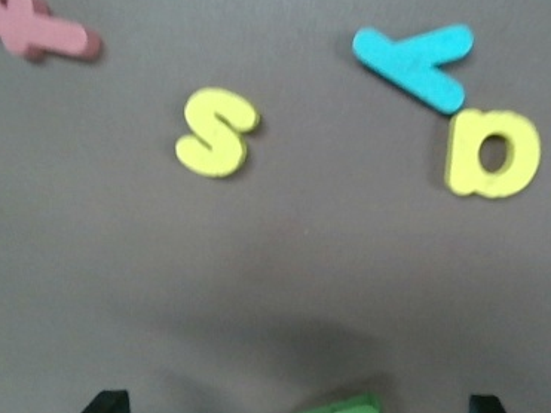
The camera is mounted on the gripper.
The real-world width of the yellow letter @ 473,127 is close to 1.0 inches.
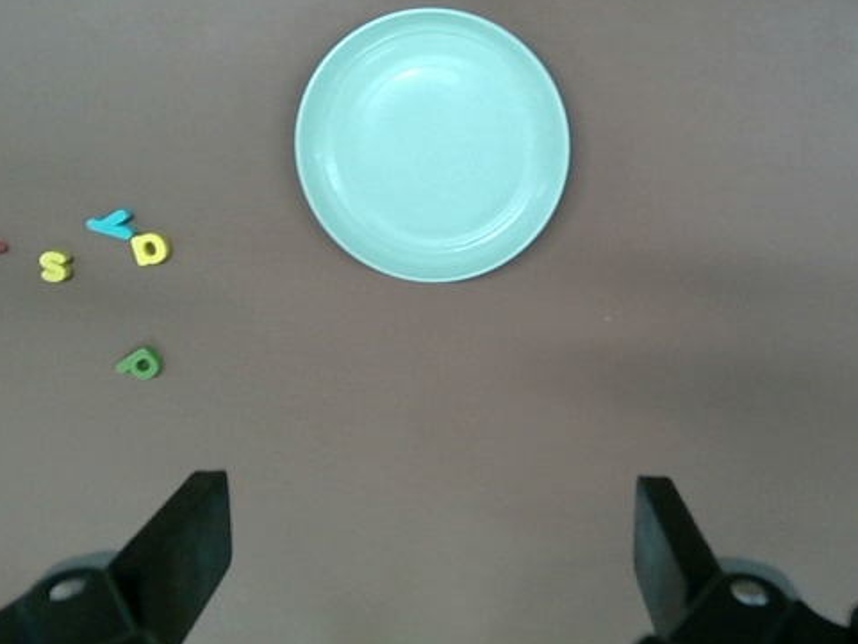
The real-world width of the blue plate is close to 7.8 inches.
